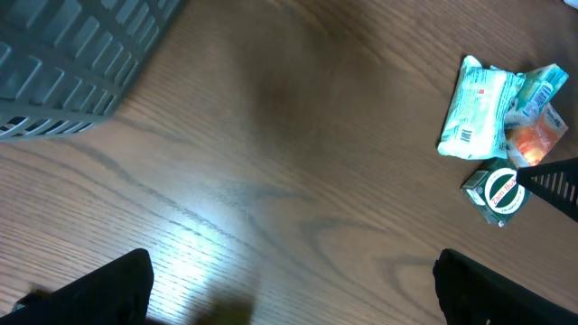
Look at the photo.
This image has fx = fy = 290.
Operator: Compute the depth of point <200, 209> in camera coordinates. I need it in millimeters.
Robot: ~324 mm.
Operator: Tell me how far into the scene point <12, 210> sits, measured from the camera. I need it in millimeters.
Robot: ~297 mm.
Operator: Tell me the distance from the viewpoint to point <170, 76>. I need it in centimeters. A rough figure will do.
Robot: ~32 cm.
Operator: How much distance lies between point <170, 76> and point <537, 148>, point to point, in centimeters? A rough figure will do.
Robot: ~44 cm.
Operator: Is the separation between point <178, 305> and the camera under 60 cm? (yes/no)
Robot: Yes.
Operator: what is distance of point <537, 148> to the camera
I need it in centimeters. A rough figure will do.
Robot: ~35 cm.
